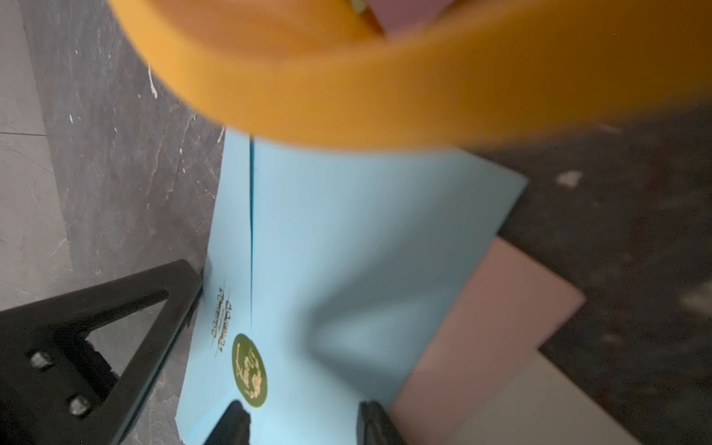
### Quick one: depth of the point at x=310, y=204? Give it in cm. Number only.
10.6

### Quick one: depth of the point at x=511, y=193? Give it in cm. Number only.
7.3

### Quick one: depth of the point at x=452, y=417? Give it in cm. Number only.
8.6

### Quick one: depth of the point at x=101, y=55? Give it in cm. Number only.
20.1

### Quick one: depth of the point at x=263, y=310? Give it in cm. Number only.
12.8

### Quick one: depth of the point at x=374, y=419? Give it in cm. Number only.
8.0

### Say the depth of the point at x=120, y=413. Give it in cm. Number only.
10.2

